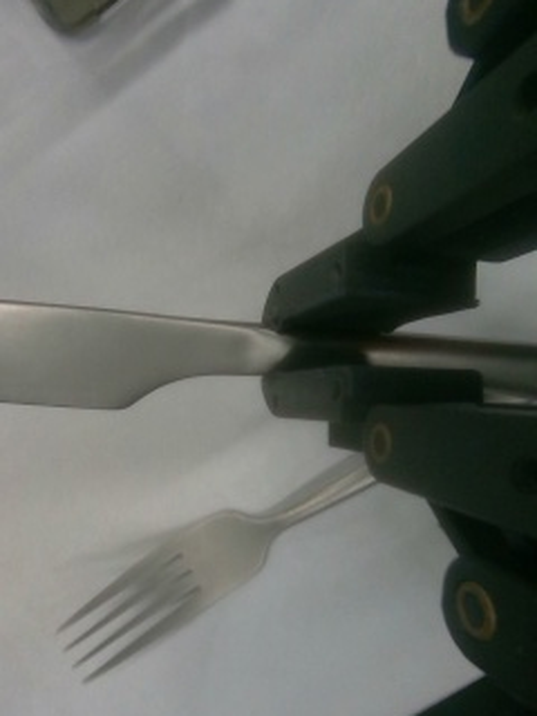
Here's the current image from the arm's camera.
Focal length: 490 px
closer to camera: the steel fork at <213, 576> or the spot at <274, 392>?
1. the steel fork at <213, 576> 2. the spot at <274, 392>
2.
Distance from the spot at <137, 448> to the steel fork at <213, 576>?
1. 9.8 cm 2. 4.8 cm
2.
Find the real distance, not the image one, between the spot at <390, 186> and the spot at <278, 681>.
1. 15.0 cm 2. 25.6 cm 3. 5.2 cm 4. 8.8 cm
1.
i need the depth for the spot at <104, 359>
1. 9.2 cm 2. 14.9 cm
1.
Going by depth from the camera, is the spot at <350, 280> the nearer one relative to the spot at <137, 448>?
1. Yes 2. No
1.
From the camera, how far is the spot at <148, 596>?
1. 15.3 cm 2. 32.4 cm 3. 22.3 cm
1.
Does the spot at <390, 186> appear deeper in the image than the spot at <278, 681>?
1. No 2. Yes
1.
